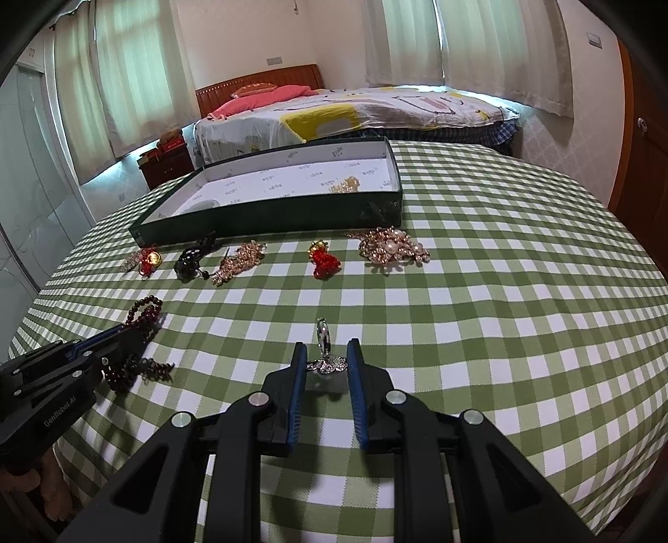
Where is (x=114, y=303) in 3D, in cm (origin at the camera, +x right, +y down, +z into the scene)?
(-22.9, 1.8, 20.7)

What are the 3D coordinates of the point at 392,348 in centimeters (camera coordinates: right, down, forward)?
(3.7, 3.4, 13.4)

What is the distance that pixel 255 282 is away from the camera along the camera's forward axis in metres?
0.19

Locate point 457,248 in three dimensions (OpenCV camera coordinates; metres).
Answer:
(0.107, -0.031, 0.185)

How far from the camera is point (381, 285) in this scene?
0.555ft

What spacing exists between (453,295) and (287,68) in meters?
3.03

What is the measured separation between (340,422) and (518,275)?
0.535ft

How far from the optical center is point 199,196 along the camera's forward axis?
1.208ft

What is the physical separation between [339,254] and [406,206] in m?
0.10

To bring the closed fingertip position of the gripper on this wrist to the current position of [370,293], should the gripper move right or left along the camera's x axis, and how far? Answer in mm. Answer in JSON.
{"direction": "right", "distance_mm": 29}

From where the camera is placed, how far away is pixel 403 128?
68.2 cm

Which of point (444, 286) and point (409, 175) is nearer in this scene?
point (444, 286)

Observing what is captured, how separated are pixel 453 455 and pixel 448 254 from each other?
0.16m

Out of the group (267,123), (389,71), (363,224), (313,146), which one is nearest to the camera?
(363,224)

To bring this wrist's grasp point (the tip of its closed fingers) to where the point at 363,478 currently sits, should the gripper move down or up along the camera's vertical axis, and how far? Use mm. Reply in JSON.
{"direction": "down", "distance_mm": 46}

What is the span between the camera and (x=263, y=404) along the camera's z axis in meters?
0.07

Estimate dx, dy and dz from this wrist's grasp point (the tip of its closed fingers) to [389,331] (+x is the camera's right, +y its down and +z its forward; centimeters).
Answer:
(3.6, -1.1, 1.3)

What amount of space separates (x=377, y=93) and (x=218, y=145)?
2.952 feet

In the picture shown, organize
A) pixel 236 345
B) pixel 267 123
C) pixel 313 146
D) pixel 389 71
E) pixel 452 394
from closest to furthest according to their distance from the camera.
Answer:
1. pixel 452 394
2. pixel 236 345
3. pixel 313 146
4. pixel 267 123
5. pixel 389 71

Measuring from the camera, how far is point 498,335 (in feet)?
0.41

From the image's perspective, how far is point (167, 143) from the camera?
64.34 inches

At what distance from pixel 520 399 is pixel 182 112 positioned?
270.7cm

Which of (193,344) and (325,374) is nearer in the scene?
(325,374)

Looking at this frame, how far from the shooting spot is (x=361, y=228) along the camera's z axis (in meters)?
0.22

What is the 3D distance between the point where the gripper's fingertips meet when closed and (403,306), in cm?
5.9

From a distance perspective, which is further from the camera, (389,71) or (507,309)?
(389,71)

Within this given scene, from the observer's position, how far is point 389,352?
5.23 inches
